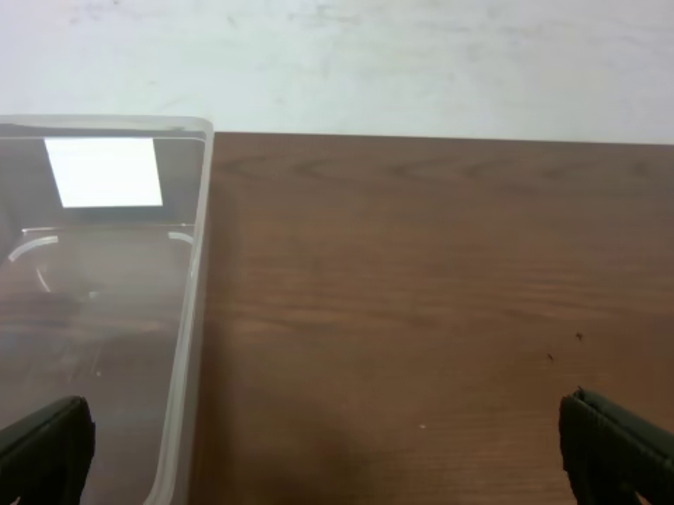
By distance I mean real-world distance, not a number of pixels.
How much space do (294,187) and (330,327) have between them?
206 millimetres

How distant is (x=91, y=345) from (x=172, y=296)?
0.209ft

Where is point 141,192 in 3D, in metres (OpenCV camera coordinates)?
(-0.166, -0.050, 0.387)

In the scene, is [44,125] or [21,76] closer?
[44,125]

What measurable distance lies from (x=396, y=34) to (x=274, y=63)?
15.1 centimetres

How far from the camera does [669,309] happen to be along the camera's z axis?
37.4 cm

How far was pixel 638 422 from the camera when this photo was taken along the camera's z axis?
7.6 cm

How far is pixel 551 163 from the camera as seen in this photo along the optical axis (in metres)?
0.59

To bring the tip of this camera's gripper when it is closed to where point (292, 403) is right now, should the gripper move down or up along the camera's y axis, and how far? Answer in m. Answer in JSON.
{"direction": "down", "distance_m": 0.058}

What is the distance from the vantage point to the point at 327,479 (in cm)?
24.2

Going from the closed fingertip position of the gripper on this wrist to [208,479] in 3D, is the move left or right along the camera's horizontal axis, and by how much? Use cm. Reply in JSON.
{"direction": "left", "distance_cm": 6.7}

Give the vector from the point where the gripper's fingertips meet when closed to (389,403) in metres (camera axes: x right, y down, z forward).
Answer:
(0.033, 0.060, 0.187)

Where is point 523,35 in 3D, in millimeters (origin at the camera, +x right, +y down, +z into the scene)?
(231, -270, 561)

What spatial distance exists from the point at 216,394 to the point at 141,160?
20.5cm

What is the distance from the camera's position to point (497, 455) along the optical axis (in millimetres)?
259

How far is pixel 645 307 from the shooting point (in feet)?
1.22

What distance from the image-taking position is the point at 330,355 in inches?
12.20

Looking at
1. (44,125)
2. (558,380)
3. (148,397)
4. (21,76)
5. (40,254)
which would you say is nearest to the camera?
(148,397)

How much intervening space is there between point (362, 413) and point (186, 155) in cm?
24.5

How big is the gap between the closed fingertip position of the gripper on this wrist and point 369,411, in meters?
0.19

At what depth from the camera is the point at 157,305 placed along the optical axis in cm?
33.6

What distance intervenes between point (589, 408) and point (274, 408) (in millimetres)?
217

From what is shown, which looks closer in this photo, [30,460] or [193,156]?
[30,460]

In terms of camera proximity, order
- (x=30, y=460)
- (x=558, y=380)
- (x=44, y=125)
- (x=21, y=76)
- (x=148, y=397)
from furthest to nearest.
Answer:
1. (x=21, y=76)
2. (x=44, y=125)
3. (x=558, y=380)
4. (x=148, y=397)
5. (x=30, y=460)

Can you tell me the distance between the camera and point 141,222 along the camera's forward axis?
1.328 feet

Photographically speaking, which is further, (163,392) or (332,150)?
(332,150)

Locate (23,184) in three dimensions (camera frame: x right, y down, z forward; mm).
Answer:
(-253, -55, 367)
